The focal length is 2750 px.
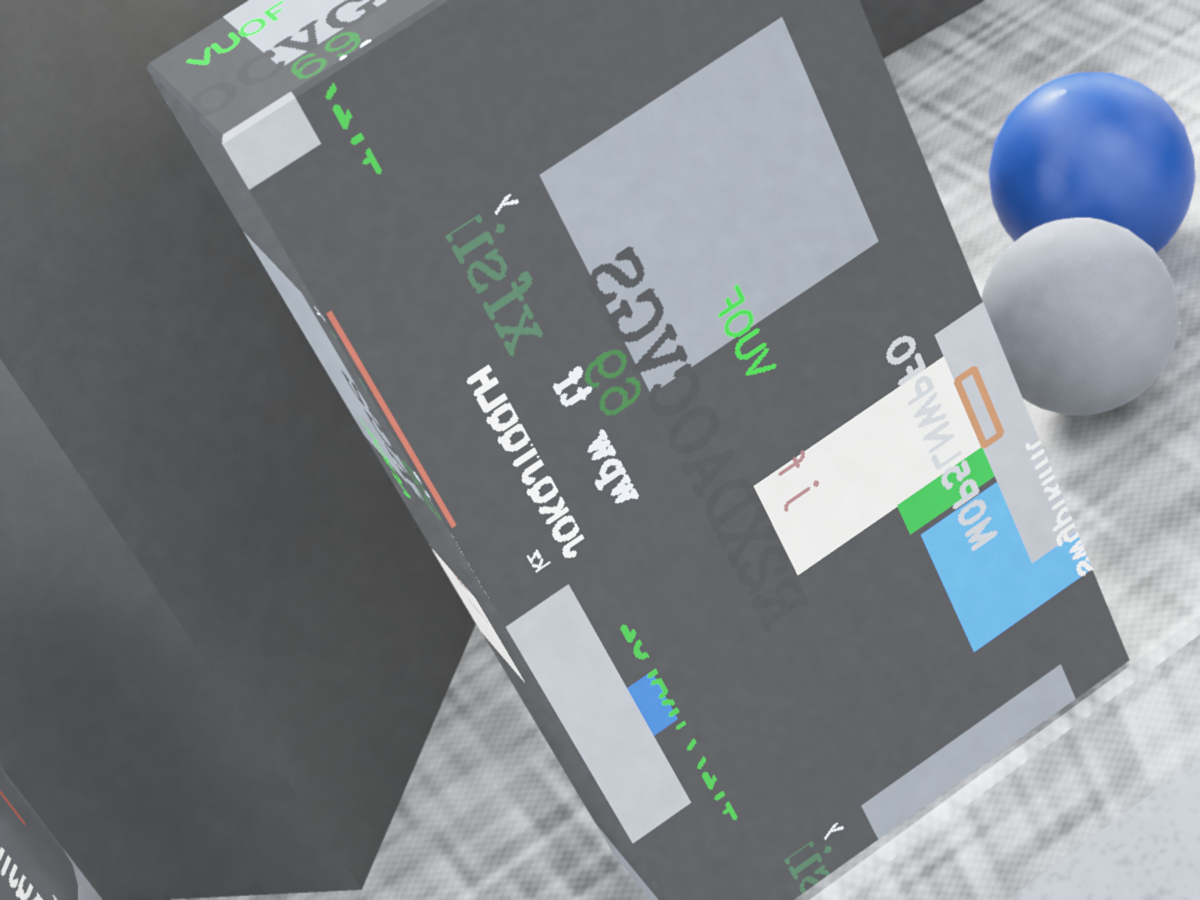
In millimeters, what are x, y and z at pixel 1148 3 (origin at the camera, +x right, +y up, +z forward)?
(134, 109, 673)

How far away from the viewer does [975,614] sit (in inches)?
18.96

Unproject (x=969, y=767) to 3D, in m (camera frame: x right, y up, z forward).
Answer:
(0.067, -0.057, 0.496)

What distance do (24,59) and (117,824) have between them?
0.160 meters

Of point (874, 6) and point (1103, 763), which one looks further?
point (874, 6)

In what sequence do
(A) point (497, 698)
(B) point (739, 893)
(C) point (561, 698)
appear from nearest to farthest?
1. (C) point (561, 698)
2. (B) point (739, 893)
3. (A) point (497, 698)

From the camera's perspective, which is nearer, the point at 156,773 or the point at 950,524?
the point at 950,524

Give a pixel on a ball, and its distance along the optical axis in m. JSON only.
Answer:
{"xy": [1093, 159], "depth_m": 0.566}

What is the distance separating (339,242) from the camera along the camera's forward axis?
1.312ft

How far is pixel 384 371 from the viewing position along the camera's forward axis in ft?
1.351

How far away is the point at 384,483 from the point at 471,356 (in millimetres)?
153

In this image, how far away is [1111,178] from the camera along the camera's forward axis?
566mm

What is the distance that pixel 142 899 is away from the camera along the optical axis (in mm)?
566

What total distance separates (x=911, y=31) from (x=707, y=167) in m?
0.295

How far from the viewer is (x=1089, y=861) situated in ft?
5.090

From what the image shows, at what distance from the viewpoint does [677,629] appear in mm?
455

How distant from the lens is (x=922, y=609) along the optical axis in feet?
1.562

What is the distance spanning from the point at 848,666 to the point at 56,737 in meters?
0.162
